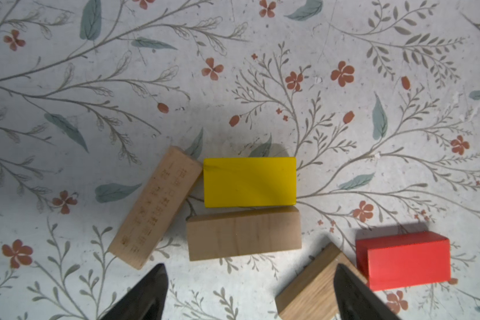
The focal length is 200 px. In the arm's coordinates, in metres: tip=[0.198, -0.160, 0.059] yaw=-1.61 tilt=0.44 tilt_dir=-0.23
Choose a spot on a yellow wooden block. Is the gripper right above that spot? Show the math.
Yellow wooden block: pixel (241, 181)
Where the gripper would land: (245, 244)
Offset right in the image: about -0.002 m
Offset up in the image: about 0.038 m
Image right, in the arm's axes = (cos(yaw), sin(yaw)) = (cos(-1.61), sin(-1.61)) = (-0.039, -0.999)
Image up, in the arm's axes = (-sin(yaw), cos(yaw)) = (0.999, -0.039)
Move = offset right * image right + offset up * image up = -0.002 * (-0.039, -0.999) + 0.038 * (0.999, -0.039) = (0.038, 0.001) m
New position = tip + move = (0.198, -0.160) + (0.038, 0.001) = (0.236, -0.159) m
Distance to move = sqrt(0.038^2 + 0.001^2) = 0.038 m
Lined up (within 0.02 m)? 0.038 >= 0.02, so no
